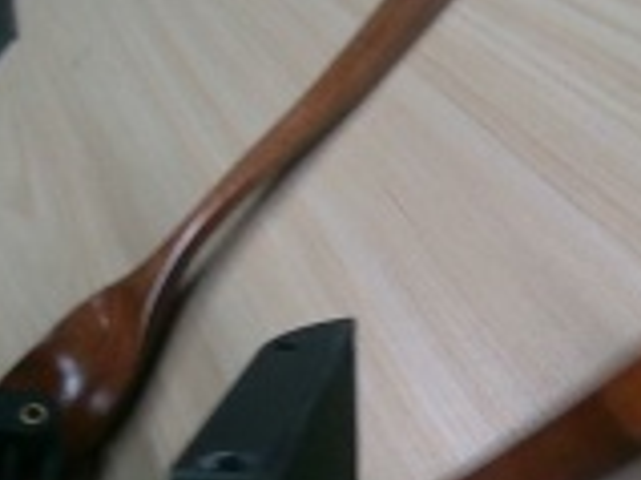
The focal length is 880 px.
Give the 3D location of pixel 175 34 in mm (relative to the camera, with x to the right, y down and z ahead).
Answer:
(-44, -65, 300)

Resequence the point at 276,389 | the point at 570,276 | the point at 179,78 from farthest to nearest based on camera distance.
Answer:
1. the point at 179,78
2. the point at 570,276
3. the point at 276,389

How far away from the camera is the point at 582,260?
153 mm

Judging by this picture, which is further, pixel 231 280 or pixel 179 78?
pixel 179 78

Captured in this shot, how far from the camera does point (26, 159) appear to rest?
33.6cm

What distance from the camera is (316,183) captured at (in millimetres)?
216

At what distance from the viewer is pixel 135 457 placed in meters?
0.218

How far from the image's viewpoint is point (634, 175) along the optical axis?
15.3cm

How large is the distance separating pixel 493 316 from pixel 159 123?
0.152 metres

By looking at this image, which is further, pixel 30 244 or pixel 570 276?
pixel 30 244

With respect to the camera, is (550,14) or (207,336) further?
(207,336)

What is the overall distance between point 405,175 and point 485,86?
1.03 inches

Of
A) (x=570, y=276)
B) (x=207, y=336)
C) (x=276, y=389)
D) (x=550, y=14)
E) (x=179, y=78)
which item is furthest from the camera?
(x=179, y=78)

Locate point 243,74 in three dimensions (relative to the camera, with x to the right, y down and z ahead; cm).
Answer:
(-2.0, -4.6, 26.2)

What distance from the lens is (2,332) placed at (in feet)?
0.958

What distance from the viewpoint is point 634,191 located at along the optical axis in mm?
152

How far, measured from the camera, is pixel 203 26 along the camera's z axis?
29.1 centimetres

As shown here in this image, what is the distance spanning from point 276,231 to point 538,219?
0.247ft

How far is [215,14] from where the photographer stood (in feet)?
0.947

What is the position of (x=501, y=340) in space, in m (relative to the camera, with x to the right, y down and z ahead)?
(0.033, 0.018, 0.158)

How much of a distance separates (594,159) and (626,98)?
14 millimetres

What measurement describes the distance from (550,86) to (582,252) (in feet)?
0.135
